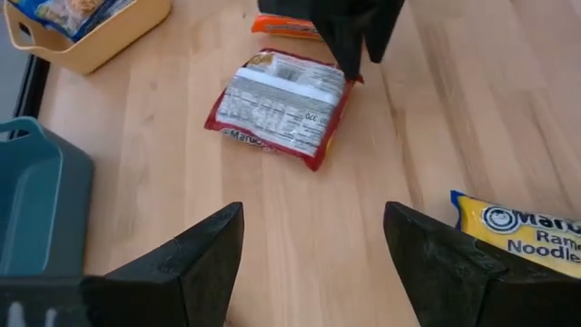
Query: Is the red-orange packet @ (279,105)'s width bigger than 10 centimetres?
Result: yes
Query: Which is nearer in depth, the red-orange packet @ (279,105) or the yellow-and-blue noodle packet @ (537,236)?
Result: the yellow-and-blue noodle packet
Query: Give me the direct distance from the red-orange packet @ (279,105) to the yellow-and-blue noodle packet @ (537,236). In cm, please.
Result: 22.9 centimetres
